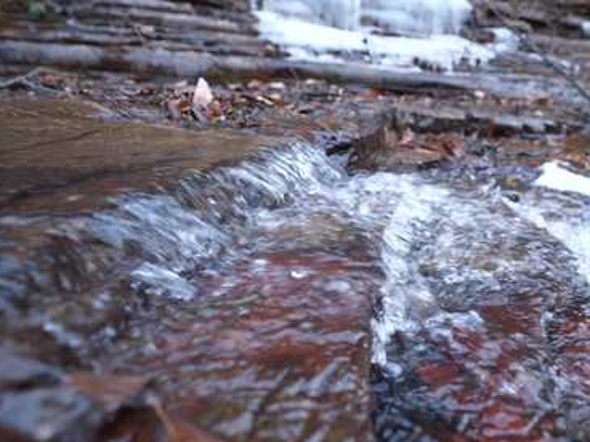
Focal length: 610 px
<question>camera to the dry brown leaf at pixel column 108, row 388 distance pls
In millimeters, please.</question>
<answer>It's 490 millimeters away.</answer>
